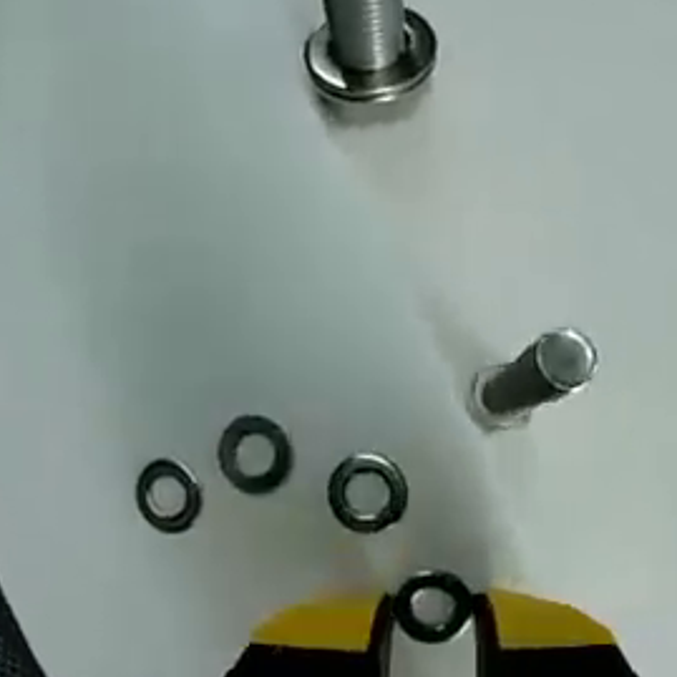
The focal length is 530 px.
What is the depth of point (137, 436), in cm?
12.6
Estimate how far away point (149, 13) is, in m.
0.150
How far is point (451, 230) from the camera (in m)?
0.134
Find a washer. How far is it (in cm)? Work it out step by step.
Pixel: (250, 426)
Opposite edges: (228, 428), (282, 482)
Apparent span = √((282 − 228)² + (482 − 428)²) = 76 px
Real span ≈ 1.9 cm
Distance from the camera = focal length × real span ÷ apparent span = 530 × 1.9 ÷ 76 = 13.2 cm
